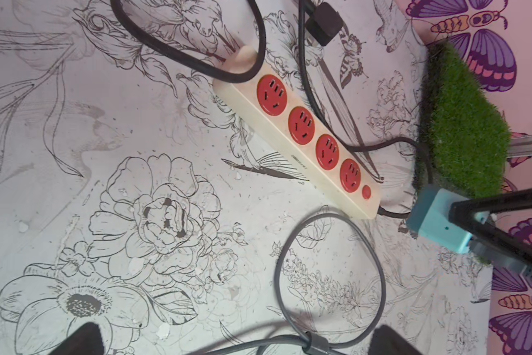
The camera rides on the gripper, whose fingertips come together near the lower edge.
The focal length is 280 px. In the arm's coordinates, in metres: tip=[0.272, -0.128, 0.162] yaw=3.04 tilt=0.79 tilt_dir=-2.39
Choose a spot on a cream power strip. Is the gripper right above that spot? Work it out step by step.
Cream power strip: at (266, 104)
Where the gripper would land: (132, 267)
Gap right in the picture ~ 0.110 m
Gap up in the picture ~ 0.134 m
Picture right, in the arm's axes = (cos(yaw), sin(yaw)) = (cos(3.04), sin(3.04)) = (-0.995, 0.101)
Picture up, in the arm's axes = (-sin(yaw), cos(yaw)) = (-0.101, -0.995)
Move = gap right * picture right + gap up * picture up = 0.110 * (-0.995, 0.101) + 0.134 * (-0.101, -0.995) = (-0.123, -0.122) m
Goal = tip + move = (0.272, -0.128) + (-0.123, -0.122) = (0.149, -0.250) m
Distance to move = sqrt((-0.123)**2 + (-0.122)**2) = 0.173 m
Lined up (within 0.02 m)? 0.173 >= 0.02, so no
